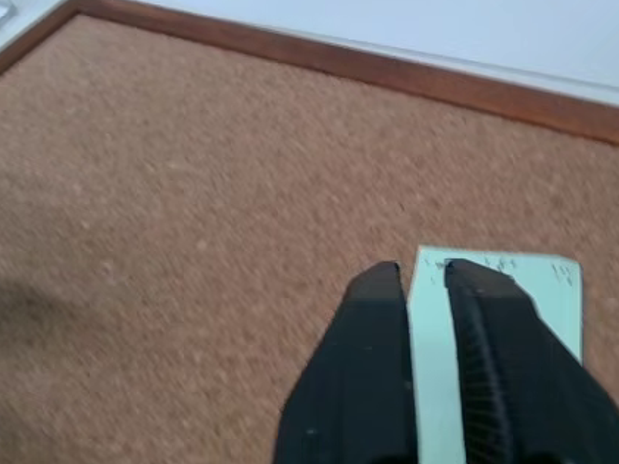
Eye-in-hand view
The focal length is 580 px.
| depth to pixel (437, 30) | 10 inches |
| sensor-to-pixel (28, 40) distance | 13 inches |
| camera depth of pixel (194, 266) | 8 inches |
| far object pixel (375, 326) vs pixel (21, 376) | pixel (21, 376) |
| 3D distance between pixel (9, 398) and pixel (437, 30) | 9 inches |
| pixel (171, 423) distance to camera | 7 inches |
